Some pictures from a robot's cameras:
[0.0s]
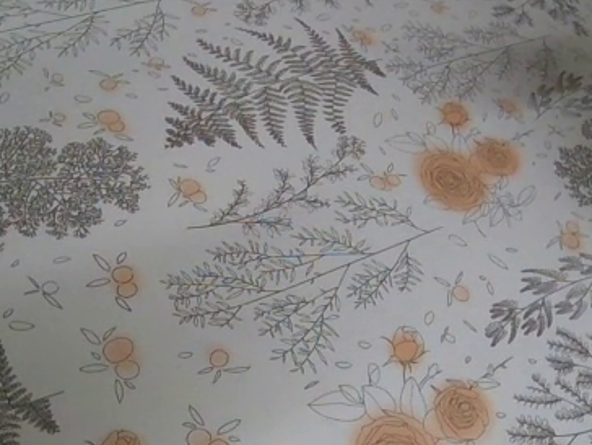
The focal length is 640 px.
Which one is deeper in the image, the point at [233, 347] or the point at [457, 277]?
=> The point at [457, 277]
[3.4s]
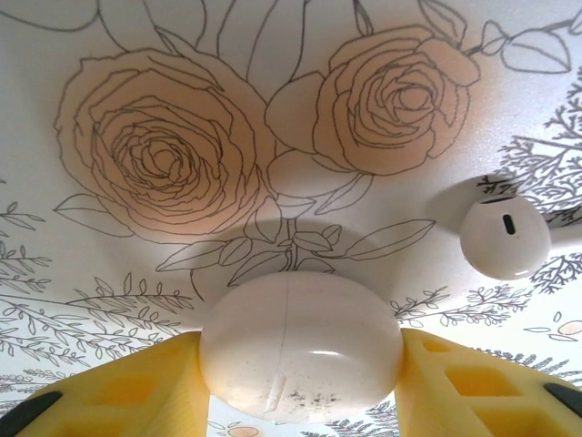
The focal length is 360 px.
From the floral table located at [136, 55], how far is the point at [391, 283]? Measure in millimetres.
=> ~72 mm
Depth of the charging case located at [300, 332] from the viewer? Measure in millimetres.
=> ~69 mm
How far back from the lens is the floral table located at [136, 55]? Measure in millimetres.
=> ~55 mm
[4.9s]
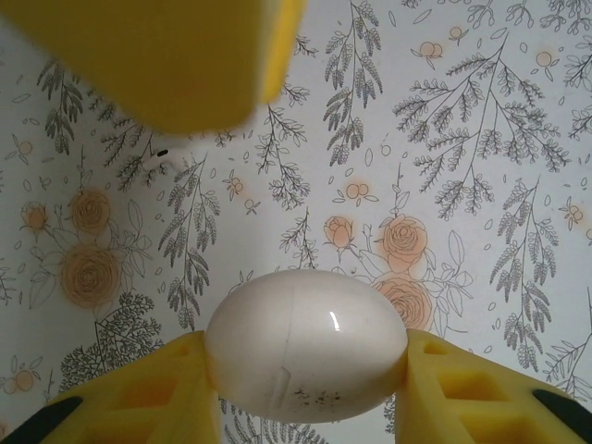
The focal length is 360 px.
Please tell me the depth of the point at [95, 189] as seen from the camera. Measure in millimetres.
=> ~234 mm
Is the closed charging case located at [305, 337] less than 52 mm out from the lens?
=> No
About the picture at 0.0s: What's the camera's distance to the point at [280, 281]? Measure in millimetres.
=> ~307 mm
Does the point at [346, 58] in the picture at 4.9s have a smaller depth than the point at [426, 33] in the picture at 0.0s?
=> Yes
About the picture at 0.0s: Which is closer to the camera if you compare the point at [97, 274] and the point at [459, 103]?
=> The point at [97, 274]
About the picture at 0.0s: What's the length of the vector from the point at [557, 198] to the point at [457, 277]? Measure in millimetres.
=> ~103 mm
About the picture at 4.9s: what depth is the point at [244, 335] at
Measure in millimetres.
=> ~73 mm
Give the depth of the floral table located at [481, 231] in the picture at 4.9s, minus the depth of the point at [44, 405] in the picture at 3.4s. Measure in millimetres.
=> 155 mm
